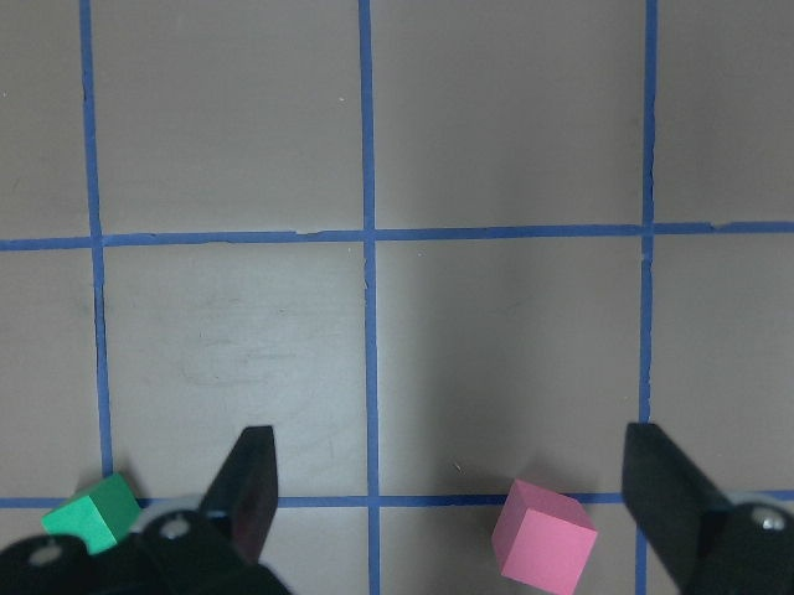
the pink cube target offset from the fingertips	91 mm to the right / 208 mm down / 265 mm forward
